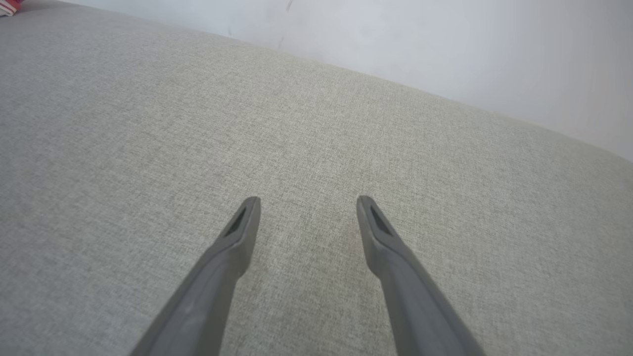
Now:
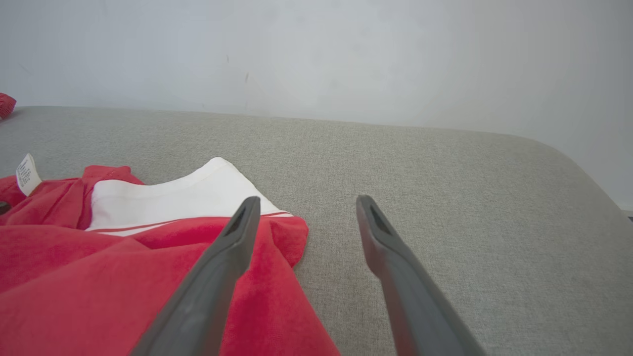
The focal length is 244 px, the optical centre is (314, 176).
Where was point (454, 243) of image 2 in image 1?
[566, 305]
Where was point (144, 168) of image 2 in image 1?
[133, 94]
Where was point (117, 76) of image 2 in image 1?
out of view
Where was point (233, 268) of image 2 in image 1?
on the gripper
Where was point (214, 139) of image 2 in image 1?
[237, 72]
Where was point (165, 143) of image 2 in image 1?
[170, 65]
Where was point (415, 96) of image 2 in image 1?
[495, 73]
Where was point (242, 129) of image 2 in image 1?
[275, 68]
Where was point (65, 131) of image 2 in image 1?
[52, 28]
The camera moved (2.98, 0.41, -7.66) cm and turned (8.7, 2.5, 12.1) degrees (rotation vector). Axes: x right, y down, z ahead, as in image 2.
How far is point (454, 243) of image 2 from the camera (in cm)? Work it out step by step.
Match in image 1: (566, 305)
Lens distortion: too large to triangulate
Estimated depth: about 19.5 cm
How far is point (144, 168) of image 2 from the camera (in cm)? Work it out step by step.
Match in image 1: (133, 94)
Lens distortion: small
Corrected for the turn = (133, 94) rotated by (-8.7, -2.5, -12.1) degrees = (112, 172)
Parallax in x = 112 - 144 = -32 px
Pixels from centre = 112 - 314 = -202 px
Depth = (focal length * move right - pixels from centre * move ahead) / parallax = (244 * 2.98 - (-202) * (-7.66)) / (-32) = (727.12 - 1547.32) / (-32) = -820.2 / (-32) = 25.6 cm
